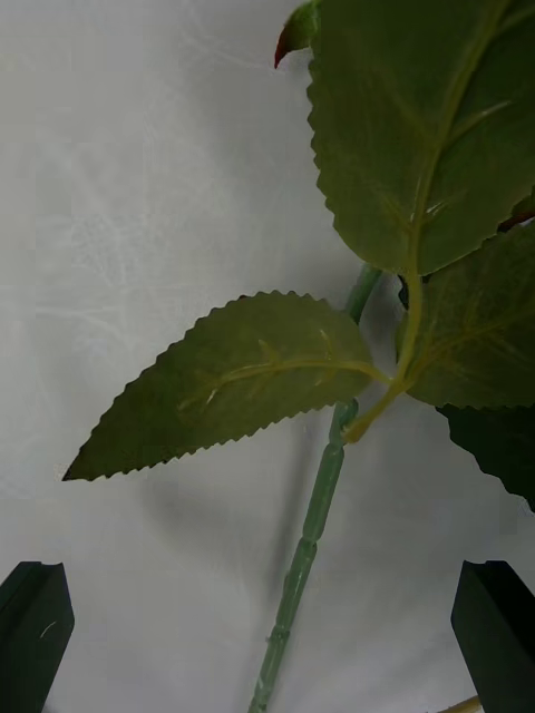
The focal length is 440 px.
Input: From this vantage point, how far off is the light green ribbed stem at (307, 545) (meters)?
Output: 0.135 metres
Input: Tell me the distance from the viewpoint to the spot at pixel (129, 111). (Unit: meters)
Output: 0.108 metres
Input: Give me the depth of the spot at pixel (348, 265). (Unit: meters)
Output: 0.114 metres
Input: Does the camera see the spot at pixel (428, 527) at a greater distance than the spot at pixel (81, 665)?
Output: nope
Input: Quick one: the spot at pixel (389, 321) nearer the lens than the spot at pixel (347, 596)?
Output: yep
